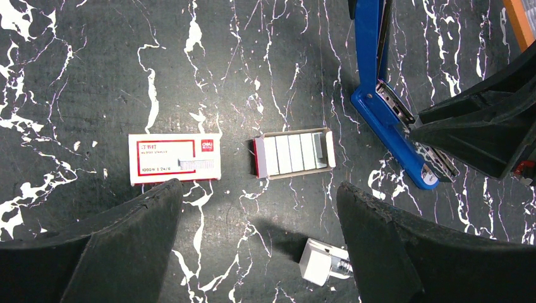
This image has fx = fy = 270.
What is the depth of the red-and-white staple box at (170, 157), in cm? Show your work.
Physical size ≈ 6.8 cm
Edge pixels: (129, 159), (220, 155)
Apparent size = sqrt((220 - 129)^2 + (159 - 155)^2) = 91 px
Distance = focal length * physical size / apparent size = 270 * 6.8 / 91 = 20.2 cm
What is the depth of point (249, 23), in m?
0.251
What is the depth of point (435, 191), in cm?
33.0
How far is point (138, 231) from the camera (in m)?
0.097
